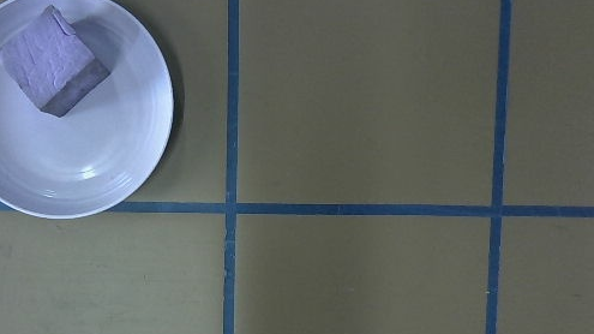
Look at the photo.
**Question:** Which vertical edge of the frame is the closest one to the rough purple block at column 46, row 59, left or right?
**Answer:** Left

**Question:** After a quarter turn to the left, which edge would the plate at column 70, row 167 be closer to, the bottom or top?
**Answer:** Bottom

